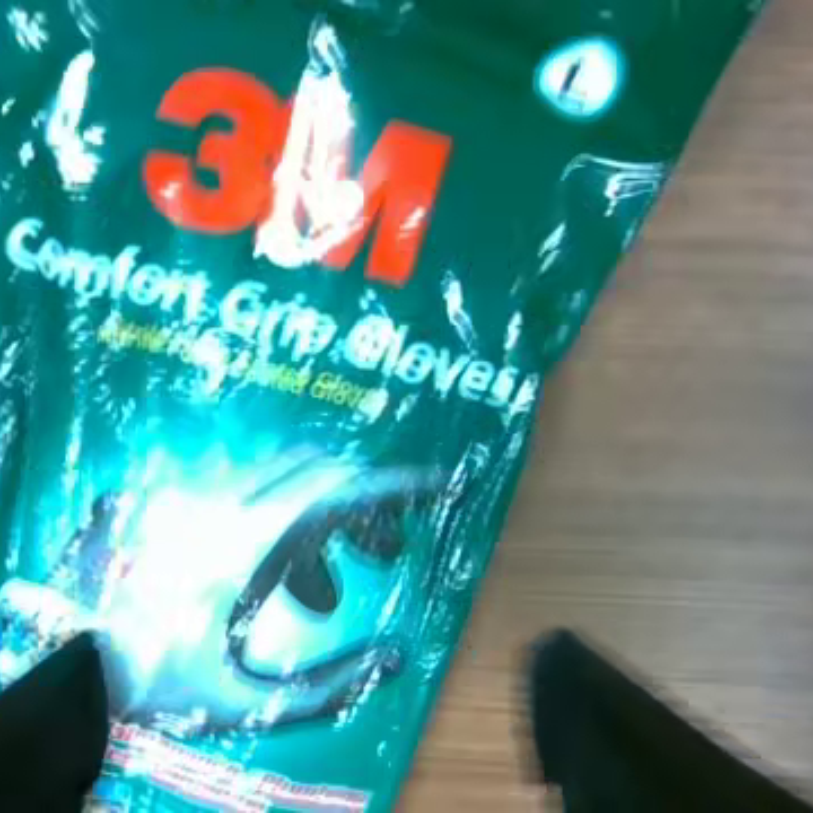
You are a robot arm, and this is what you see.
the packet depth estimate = 150 mm
